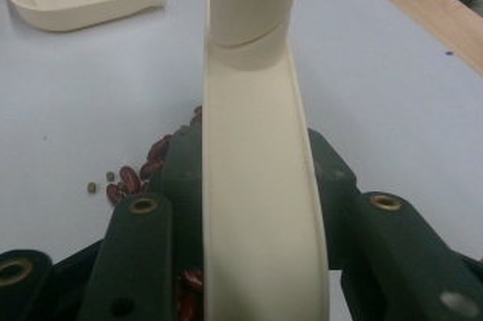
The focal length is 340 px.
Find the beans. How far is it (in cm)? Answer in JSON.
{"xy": [133, 181], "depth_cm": 17.2}
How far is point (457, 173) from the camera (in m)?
0.191
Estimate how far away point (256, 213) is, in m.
0.073
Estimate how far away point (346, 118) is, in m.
0.209
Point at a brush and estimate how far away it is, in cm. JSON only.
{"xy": [252, 204], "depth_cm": 7.4}
